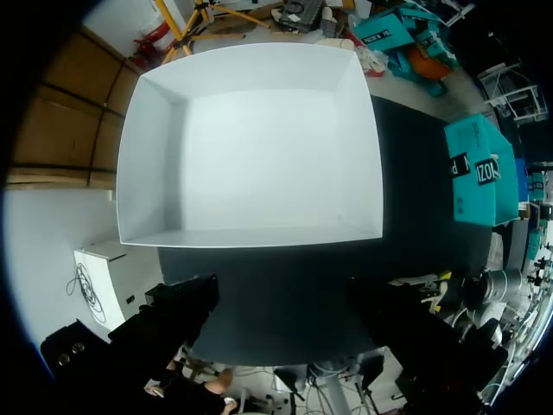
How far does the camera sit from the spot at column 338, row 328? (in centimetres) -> About 34.7 cm
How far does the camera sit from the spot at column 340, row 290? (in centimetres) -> About 34.6 cm
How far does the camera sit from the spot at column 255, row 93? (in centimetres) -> About 33.5 cm
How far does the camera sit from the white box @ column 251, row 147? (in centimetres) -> About 33.7 cm
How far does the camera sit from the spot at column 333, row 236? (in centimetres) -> About 25.4 cm
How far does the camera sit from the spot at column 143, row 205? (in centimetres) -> About 27.0 cm
